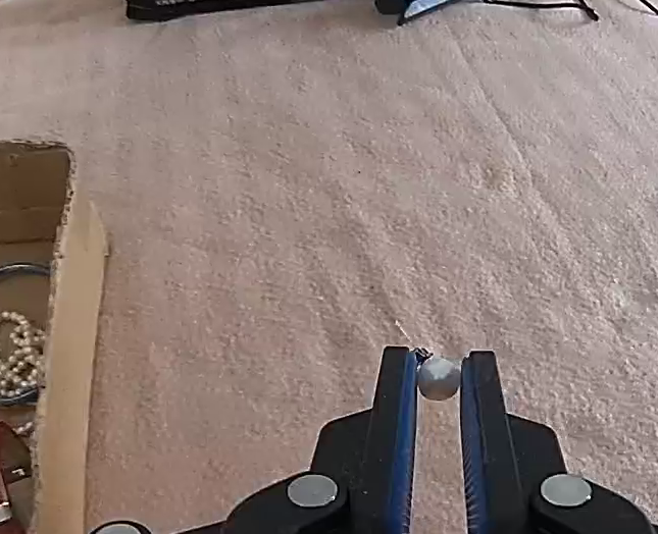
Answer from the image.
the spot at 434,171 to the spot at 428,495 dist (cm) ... 16.3
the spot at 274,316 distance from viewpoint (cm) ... 26.8
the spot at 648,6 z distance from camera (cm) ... 40.6
